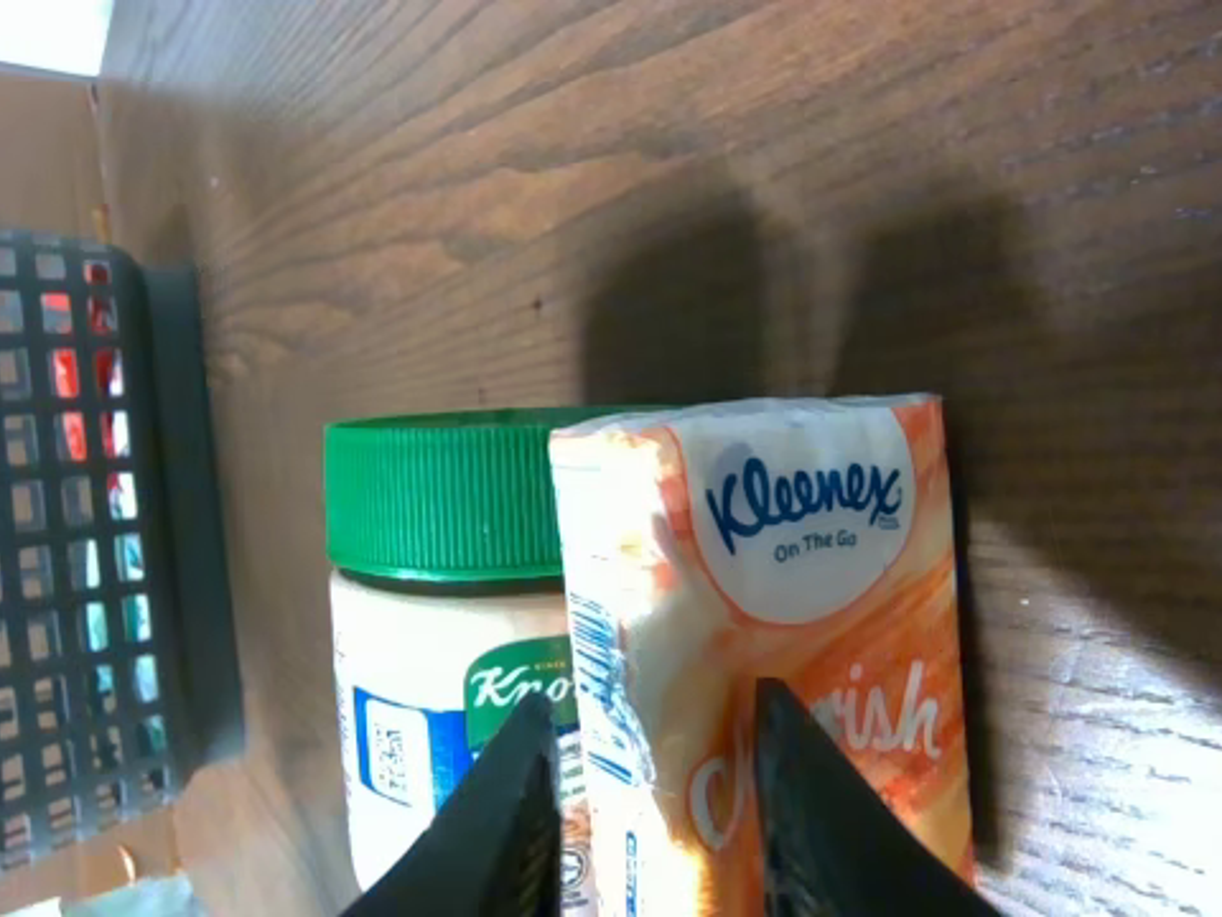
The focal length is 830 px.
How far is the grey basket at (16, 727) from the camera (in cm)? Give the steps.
True size ≈ 34.6 cm
Opposite edges: (31, 235), (31, 859)
Size in the image = 859 − 235 = 624 px
Distance from the camera = focal length × true size ÷ size in the image = 830 × 34.6 ÷ 624 = 46.0 cm
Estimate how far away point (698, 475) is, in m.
0.09
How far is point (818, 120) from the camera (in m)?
0.13
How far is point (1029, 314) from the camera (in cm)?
10.9
